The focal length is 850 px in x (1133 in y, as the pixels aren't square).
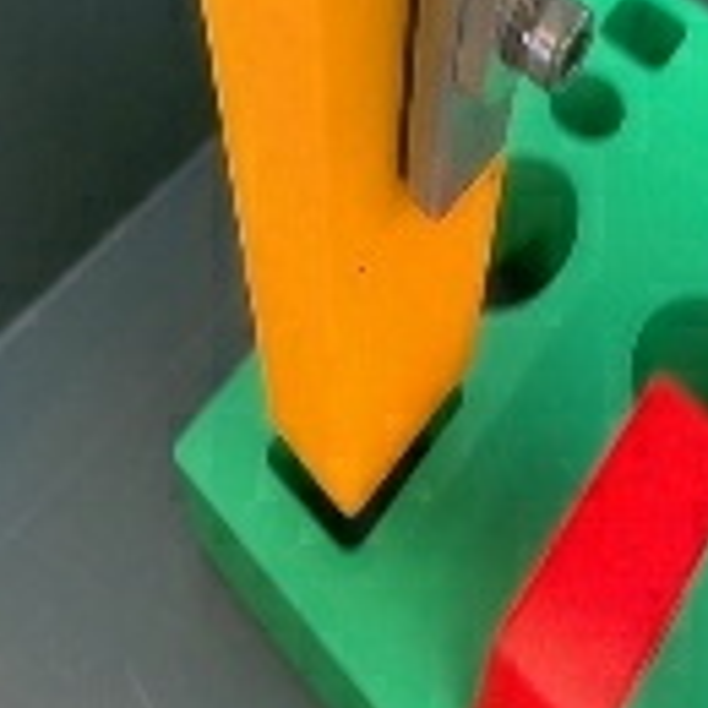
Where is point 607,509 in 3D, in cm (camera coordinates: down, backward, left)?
(2.4, -18.3, -5.3)

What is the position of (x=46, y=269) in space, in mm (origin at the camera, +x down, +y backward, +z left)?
(-24, -322, 118)

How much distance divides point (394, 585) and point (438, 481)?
2.6 centimetres

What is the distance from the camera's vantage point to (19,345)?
0.316 meters

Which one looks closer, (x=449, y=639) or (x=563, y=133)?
(x=449, y=639)

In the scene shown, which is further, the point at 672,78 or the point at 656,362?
the point at 672,78

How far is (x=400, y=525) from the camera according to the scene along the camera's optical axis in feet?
0.776

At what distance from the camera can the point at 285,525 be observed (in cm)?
23.7

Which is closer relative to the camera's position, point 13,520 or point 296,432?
point 296,432

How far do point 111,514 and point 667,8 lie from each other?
247mm

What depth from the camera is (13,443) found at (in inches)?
11.80

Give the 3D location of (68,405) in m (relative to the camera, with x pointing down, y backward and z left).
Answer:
(0.014, -0.306, 0.103)

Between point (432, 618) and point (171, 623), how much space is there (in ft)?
0.308

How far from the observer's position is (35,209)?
31.0 centimetres

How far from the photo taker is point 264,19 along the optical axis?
4.87 inches

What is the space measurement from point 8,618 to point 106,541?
0.114ft

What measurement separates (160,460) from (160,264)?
0.208 ft

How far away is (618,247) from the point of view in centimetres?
27.3

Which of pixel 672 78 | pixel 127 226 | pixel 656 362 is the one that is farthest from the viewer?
pixel 127 226

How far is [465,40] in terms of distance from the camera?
12.1 cm

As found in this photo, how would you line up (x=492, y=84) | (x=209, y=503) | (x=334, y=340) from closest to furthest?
(x=492, y=84), (x=334, y=340), (x=209, y=503)

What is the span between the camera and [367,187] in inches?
5.77

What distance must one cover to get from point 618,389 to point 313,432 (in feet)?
0.323
